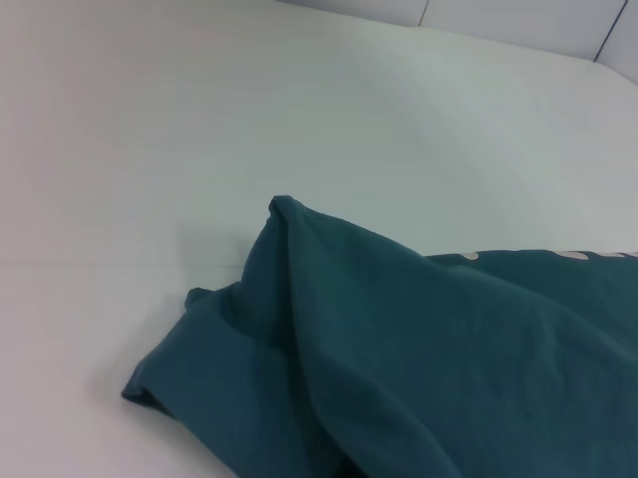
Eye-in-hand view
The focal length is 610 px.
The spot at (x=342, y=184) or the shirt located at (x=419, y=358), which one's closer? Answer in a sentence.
Of the spot at (x=342, y=184) and the shirt located at (x=419, y=358), the one nearer the lens is the shirt located at (x=419, y=358).
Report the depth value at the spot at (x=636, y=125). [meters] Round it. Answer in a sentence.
Relative to the camera, the spot at (x=636, y=125) sits at a depth of 0.84 meters.
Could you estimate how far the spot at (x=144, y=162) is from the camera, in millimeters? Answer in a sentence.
Seen from the camera, the spot at (x=144, y=162) lies at a depth of 420 millimeters.
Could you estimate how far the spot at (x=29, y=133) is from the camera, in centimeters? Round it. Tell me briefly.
The spot at (x=29, y=133) is at a depth of 41 centimeters.
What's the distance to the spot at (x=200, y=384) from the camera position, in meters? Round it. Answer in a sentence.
The camera sees the spot at (x=200, y=384) at a depth of 0.27 meters.
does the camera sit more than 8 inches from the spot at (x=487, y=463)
Yes
